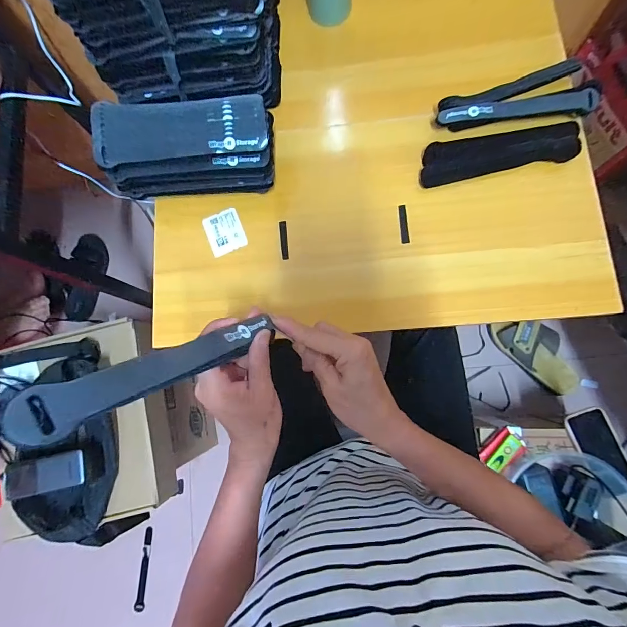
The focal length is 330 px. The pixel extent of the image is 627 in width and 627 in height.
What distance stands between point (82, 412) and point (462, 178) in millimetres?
489

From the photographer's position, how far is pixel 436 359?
21.71 inches

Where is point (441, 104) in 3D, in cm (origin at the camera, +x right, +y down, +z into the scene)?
(17.0, -27.8, 44.4)

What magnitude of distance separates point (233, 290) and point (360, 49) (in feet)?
1.59

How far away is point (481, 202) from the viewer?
44.5 centimetres

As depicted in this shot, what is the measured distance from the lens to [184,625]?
0.946 feet

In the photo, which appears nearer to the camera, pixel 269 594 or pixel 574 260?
pixel 269 594

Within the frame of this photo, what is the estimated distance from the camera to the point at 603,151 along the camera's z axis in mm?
760

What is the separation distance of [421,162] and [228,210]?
276mm

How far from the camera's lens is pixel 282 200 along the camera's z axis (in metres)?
0.46

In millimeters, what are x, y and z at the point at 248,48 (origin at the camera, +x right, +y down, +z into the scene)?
(-77, -315, 396)

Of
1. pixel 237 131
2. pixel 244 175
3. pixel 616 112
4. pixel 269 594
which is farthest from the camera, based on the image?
pixel 616 112

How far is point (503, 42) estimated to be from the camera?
0.51 m

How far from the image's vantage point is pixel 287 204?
46.3cm

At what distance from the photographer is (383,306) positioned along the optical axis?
42.6 centimetres

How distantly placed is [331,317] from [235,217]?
0.642 feet

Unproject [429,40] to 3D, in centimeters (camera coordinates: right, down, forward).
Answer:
(19.1, -44.8, 54.8)

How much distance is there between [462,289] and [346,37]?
1.578 feet

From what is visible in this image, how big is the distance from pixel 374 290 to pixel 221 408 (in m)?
0.24

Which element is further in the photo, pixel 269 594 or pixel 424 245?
pixel 424 245

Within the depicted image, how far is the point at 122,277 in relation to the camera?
1.06 m

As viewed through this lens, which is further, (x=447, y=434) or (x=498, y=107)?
(x=447, y=434)

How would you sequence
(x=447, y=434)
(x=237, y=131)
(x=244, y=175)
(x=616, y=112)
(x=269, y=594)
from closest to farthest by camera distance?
1. (x=269, y=594)
2. (x=237, y=131)
3. (x=244, y=175)
4. (x=447, y=434)
5. (x=616, y=112)
